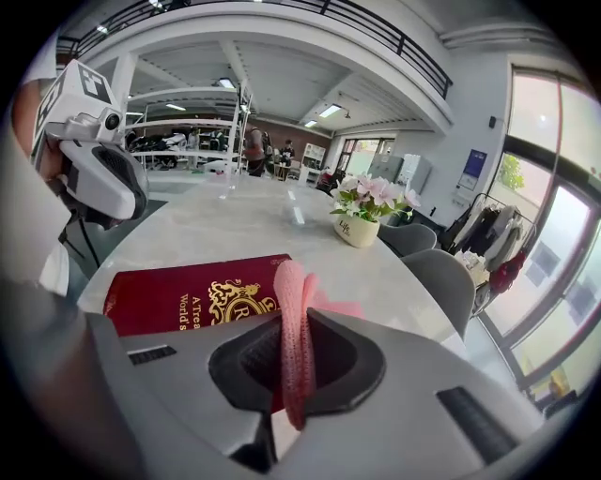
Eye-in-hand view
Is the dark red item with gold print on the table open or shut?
It is shut.

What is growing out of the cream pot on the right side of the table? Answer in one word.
Flowers

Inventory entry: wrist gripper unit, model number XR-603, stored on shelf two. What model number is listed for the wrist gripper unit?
The model number listed is XR-603.

Identify whichever of the point at [206, 210] and the book near [178, 297] lies farther from the camera.
the point at [206, 210]

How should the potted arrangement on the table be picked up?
Grip it gently by the pot and keep it upright, without squeezing the petals.

